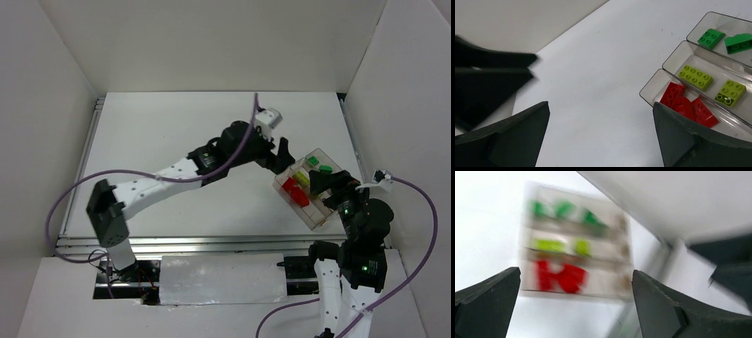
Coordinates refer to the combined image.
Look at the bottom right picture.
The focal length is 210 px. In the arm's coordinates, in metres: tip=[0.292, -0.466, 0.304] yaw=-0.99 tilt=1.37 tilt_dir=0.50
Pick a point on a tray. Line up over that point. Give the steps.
Tray: at (612, 287)
Going straight down, the gripper lands at: (527, 324)
Gap right in the picture ≈ 0.182 m
Gap up in the picture ≈ 0.091 m
Picture right, in the arm's axes = (cos(yaw), sin(yaw)) = (cos(-0.99), sin(-0.99)) = (0.549, -0.836)
Picture up, in the arm's axes = (-sin(yaw), cos(yaw)) = (0.836, 0.549)
Move = gap right * picture right + gap up * picture up = 0.182 * (0.549, -0.836) + 0.091 * (0.836, 0.549) = (0.176, -0.102) m
Target = tip + move = (0.292, -0.466) + (0.176, -0.102) = (0.468, -0.568) m
Length of the move = sqrt(0.176^2 + (-0.102)^2) = 0.203 m
Lined up before the move (within 0.02 m)? 0.203 >= 0.02, so no
